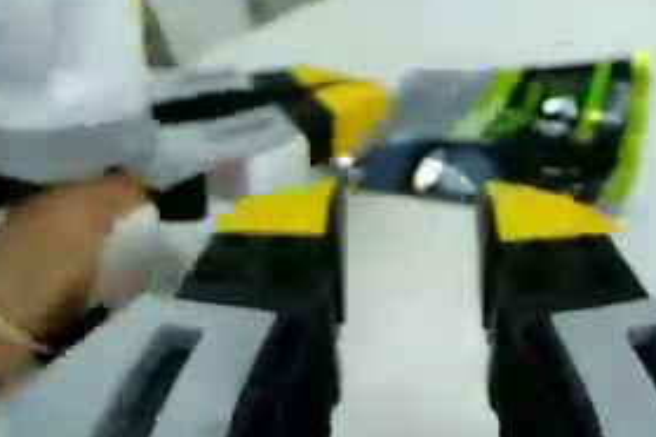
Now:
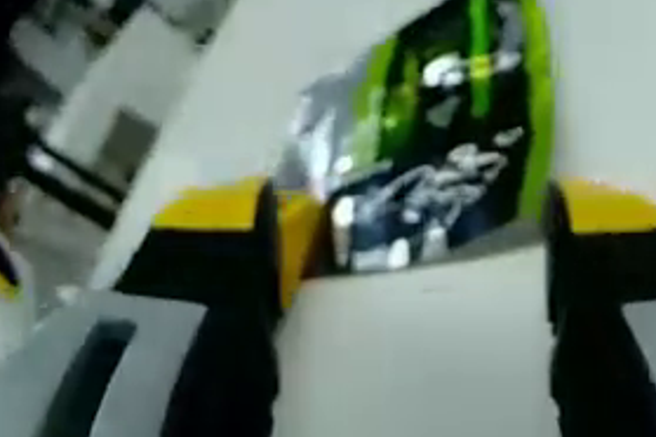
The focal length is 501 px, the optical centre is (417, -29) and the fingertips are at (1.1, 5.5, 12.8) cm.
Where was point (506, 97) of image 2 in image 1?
[604, 140]
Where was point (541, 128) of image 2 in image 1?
[624, 168]
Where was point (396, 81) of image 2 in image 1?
[518, 99]
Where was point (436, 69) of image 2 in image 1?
[554, 103]
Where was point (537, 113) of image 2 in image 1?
[624, 158]
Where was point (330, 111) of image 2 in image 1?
[443, 91]
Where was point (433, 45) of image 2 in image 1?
[557, 87]
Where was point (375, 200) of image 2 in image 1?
[465, 163]
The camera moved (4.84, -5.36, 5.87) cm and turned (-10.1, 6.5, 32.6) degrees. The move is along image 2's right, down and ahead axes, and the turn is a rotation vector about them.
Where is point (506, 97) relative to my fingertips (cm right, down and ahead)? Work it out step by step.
Same point in image 1: (604, 140)
Lens distortion: large, but it mostly cancels out here
With the camera's turn undone = (604, 140) rotated by (10.1, -6.5, -32.6) degrees = (574, -56)
Parallax in y = -56 - 97 = -153 px
Pixels from centre = -56 - (-29) = -27 px
Depth = (focal length · move down - pixels from centre · move ahead) / parallax = (501 · (-5.36) - (-27) · 5.87) / (-153) = (-2685.36 - (-158.49)) / (-153) = -2526.87 / (-153) = 16.5 cm
Right of the camera ≈ 3.0 cm
Down from the camera ≈ 4.3 cm
From the fingertips = (right, down, depth) - fingertips = (3.0, 4.3, 16.5) - (1.1, 5.5, 12.8) = (1.9, -1.2, 3.7) cm
Between the fingers? no
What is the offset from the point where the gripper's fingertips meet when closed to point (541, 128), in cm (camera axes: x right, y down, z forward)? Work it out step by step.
Same point in image 1: (624, 168)
Lens distortion: large, but it mostly cancels out here
With the camera's turn undone = (624, 168) rotated by (10.1, -6.5, -32.6) degrees = (601, -45)
Parallax in y = -45 - 128 = -173 px
Pixels from centre = -45 - (-29) = -16 px
Depth = (focal length · move down - pixels from centre · move ahead) / parallax = (501 · (-5.36) - (-16) · 5.87) / (-173) = (-2685.36 - (-93.92)) / (-173) = -2591.44 / (-173) = 15.0 cm
Right of the camera ≈ 4.0 cm
Down from the camera ≈ 5.0 cm
From the fingertips = (right, down, depth) - fingertips = (4.0, 5.0, 15.0) - (1.1, 5.5, 12.8) = (2.9, -0.5, 2.2) cm
Between the fingers? no
